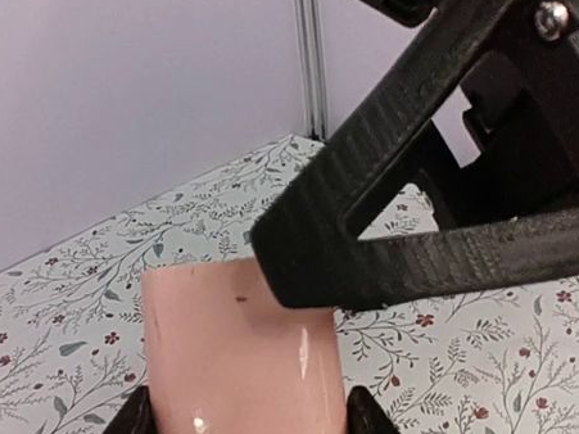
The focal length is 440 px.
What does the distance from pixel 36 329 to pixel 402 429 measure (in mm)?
390

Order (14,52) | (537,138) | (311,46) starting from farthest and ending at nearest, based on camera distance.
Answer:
1. (311,46)
2. (14,52)
3. (537,138)

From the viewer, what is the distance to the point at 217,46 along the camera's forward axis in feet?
2.142

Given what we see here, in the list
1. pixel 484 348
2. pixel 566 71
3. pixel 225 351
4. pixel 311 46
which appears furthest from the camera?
pixel 311 46

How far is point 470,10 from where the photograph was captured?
0.201ft

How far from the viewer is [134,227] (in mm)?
595

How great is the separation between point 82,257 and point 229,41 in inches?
15.97

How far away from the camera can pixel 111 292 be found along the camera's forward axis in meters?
0.479

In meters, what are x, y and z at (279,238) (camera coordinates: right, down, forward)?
(-0.002, 0.003, 0.070)

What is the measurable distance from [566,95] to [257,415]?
81mm

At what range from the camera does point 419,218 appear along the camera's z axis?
0.554 m

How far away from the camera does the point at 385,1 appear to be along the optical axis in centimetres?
13.6

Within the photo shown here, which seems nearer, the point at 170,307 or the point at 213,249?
the point at 170,307

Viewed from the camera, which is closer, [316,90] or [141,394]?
[141,394]

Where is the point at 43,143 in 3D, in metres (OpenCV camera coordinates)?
(-0.325, -0.094, 0.509)

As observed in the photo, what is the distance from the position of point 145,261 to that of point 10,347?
0.198 meters

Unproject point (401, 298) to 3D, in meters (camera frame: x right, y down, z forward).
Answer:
(0.017, 0.012, 0.064)

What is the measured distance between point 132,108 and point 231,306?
1.874 ft

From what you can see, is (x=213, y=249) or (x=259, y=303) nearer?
(x=259, y=303)

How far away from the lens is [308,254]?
68 mm

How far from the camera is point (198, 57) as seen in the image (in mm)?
636

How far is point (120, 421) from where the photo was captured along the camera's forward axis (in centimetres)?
7.7

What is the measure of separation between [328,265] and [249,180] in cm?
62.8
